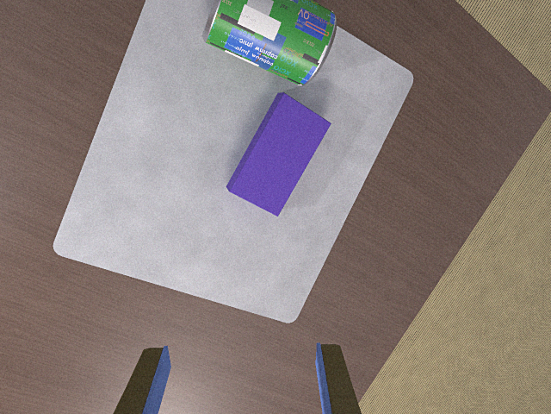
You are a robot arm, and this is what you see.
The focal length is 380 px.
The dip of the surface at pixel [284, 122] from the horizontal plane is 0°.
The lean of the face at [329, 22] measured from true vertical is 60°.
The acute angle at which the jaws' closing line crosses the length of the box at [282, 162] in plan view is 59°.
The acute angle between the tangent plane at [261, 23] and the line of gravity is 75°.
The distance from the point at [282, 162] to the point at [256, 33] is 5 in.
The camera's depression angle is 69°.
